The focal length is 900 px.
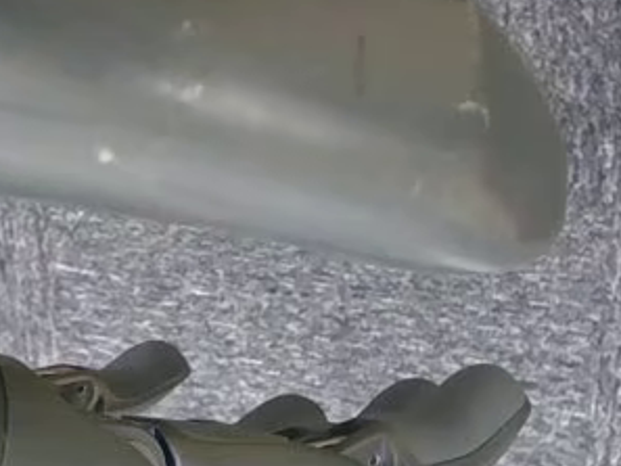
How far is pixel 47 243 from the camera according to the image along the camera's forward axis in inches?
32.99

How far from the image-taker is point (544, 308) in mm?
684

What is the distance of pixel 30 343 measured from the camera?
0.89 m

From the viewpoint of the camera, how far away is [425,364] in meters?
0.74

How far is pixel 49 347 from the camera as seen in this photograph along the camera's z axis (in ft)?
2.89

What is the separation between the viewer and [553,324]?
2.252 feet
